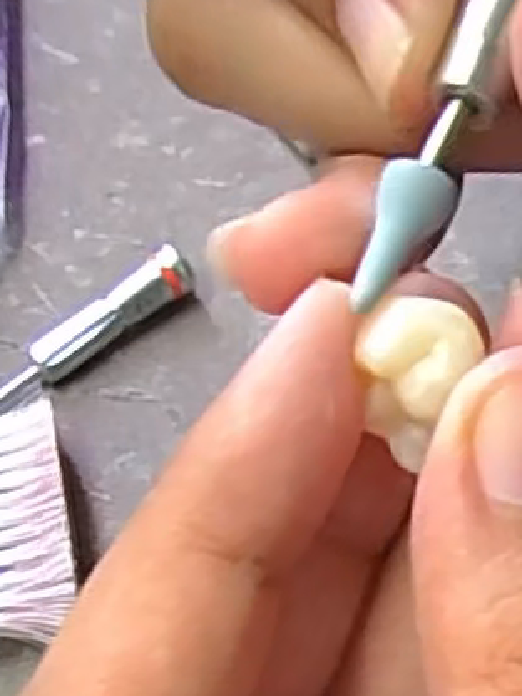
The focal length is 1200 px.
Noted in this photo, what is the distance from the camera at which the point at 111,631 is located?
84 mm

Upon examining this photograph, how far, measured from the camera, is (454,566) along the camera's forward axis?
0.086 metres

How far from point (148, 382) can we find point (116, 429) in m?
0.010

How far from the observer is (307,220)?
0.322 feet

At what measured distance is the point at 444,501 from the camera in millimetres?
88

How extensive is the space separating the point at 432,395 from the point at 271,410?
0.012 metres

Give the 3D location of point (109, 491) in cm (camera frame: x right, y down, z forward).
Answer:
(-2.3, 2.2, 18.2)

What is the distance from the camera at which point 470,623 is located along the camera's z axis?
0.084 metres

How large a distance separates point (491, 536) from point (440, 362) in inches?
0.54

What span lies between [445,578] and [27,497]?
0.310 ft

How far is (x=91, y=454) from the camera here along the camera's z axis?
0.608 feet

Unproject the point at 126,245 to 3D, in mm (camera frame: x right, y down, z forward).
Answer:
(-24, -18, 212)

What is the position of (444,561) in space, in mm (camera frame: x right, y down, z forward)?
(13, 16, 87)

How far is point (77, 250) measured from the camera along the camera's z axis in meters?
0.211

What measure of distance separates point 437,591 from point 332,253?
29 millimetres

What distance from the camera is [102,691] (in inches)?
3.23

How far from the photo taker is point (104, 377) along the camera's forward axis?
7.66 inches
